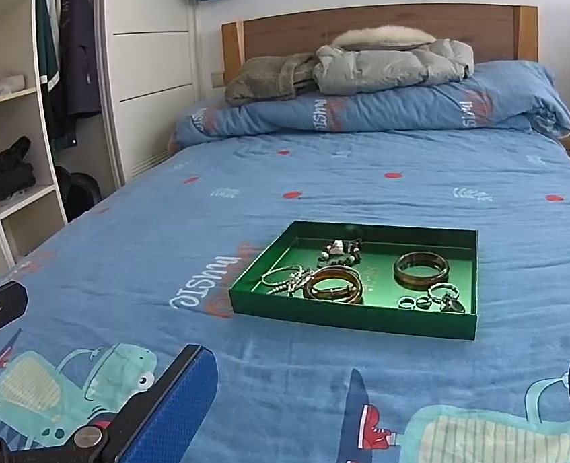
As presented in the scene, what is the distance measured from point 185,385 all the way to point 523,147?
1.340 metres

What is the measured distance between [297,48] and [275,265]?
160.4cm

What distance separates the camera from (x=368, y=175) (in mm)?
990

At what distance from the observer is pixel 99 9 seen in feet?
4.802

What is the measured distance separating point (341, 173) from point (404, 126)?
0.519 meters

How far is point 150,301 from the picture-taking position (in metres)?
0.592

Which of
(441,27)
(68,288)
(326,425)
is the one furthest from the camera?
(441,27)

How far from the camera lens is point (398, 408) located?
34.6cm

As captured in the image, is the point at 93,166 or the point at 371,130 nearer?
the point at 371,130

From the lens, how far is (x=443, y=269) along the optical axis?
0.540m

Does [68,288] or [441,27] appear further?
[441,27]

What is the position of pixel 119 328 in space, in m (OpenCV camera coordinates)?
(-0.238, 0.131, 0.539)

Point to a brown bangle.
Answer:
(421, 269)

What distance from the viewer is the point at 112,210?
1.049 m

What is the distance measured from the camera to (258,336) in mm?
481

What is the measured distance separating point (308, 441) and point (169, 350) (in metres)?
0.224

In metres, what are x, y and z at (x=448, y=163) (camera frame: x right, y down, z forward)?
(0.422, -0.179, 1.014)

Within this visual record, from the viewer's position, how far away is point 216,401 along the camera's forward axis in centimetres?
40.2
